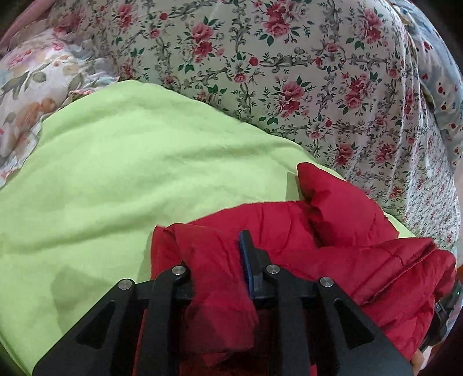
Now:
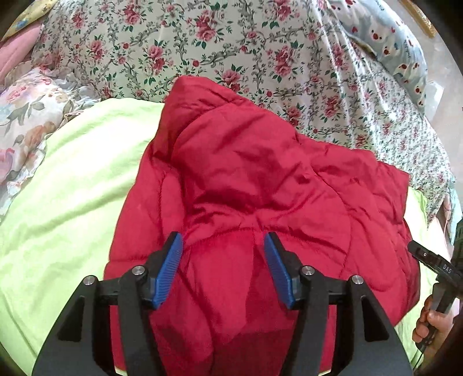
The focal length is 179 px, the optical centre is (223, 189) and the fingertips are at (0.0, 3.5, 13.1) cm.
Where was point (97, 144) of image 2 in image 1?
[104, 144]
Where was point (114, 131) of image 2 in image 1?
[128, 129]
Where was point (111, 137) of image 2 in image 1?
[124, 138]
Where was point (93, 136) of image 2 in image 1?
[101, 129]
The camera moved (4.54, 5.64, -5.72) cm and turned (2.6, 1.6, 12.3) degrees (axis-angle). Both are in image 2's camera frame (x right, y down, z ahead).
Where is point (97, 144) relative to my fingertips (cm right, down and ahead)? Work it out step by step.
Same point in image 1: (104, 144)
Lens distortion: too large to triangulate
Depth by eye ~ 22.2 cm
Right of the camera ~ -19.6 cm
Down from the camera ~ -7.0 cm
Offset = (right, down, depth) - fingertips = (-19.6, -7.0, 22.2) - (0.0, 3.5, 13.1) = (-19.6, -10.5, 9.1) cm
Between the fingers? no
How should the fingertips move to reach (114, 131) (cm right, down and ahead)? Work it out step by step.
Same point in image 1: (128, 129)
Lens distortion: too large to triangulate
Depth by eye ~ 24.1 cm
Right of the camera ~ -17.7 cm
Down from the camera ~ -9.4 cm
Offset = (right, down, depth) - fingertips = (-17.7, -9.4, 24.1) - (0.0, 3.5, 13.1) = (-17.7, -12.9, 11.0) cm
Between the fingers? no
